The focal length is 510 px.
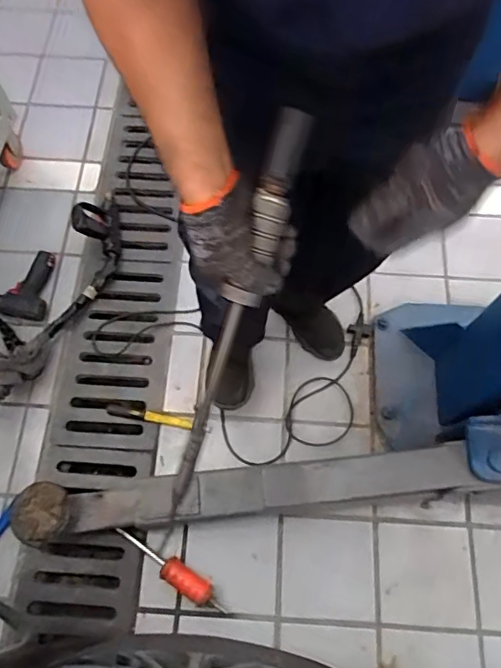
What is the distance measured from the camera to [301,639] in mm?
1044

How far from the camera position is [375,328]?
51.65 inches

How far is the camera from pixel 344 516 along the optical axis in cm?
111.3

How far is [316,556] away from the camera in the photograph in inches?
44.35

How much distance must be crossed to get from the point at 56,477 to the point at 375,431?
749mm

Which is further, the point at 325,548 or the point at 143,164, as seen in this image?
the point at 143,164

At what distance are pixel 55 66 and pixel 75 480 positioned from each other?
1.277m

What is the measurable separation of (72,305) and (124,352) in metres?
0.184

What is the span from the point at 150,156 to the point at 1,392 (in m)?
0.796

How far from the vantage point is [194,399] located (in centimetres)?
123.1

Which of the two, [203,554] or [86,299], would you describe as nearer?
[203,554]

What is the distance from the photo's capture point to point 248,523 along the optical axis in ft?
3.755

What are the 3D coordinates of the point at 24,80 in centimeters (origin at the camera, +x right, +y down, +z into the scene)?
(-69.8, -78.2, 157.6)

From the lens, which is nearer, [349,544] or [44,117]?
[349,544]

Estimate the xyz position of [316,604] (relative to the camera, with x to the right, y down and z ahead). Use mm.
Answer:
(140, 573, 1084)

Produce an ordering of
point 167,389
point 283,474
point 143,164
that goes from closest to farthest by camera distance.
point 283,474, point 167,389, point 143,164

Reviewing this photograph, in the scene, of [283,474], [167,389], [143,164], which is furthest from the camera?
[143,164]

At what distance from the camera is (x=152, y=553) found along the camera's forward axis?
111.0cm

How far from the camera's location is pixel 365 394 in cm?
125.0

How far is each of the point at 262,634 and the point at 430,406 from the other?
0.619 m

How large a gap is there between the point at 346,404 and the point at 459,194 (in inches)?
33.20

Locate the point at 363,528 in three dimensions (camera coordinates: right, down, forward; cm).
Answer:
(25.6, 43.9, 115.3)

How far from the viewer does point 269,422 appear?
122.1 centimetres
